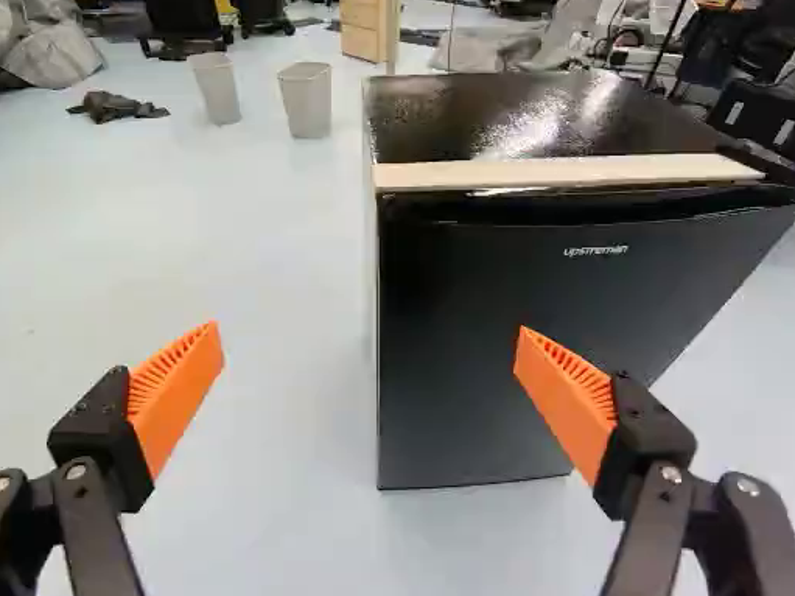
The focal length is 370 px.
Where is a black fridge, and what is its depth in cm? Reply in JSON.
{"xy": [459, 329], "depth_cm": 48.3}
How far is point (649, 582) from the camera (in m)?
0.08
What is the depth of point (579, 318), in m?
0.48
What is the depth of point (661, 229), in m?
0.39
